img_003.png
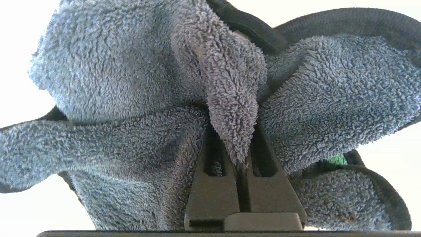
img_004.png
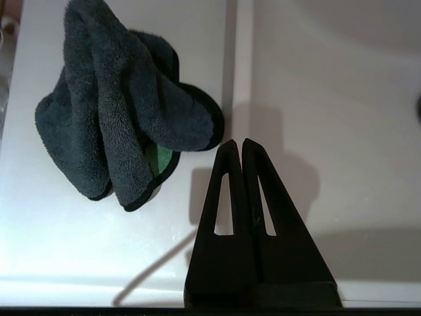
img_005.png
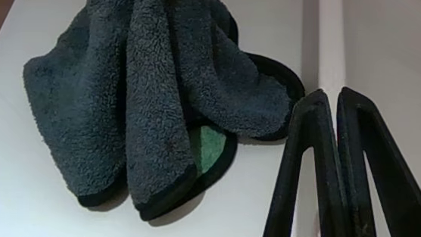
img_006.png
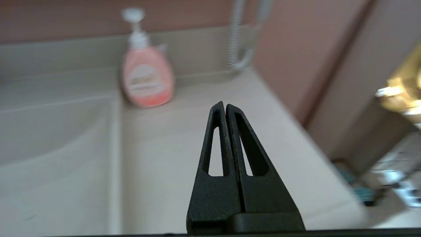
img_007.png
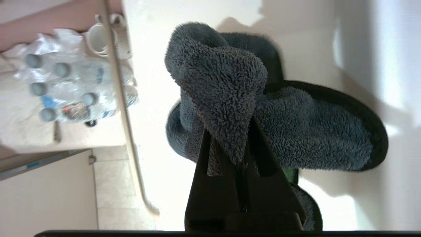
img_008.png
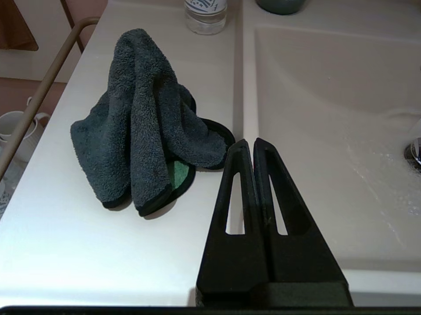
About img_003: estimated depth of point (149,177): 116 mm.
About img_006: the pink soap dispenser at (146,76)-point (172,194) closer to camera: Point (172,194).
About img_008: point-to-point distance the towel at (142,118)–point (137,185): 58 mm.
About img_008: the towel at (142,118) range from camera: 233 mm.
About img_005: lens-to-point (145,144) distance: 251 mm.
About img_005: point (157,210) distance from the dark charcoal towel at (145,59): 78 mm.
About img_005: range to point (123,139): 265 mm.
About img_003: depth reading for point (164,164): 118 mm.
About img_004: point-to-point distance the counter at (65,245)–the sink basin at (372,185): 331 mm.
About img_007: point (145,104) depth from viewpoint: 264 mm.
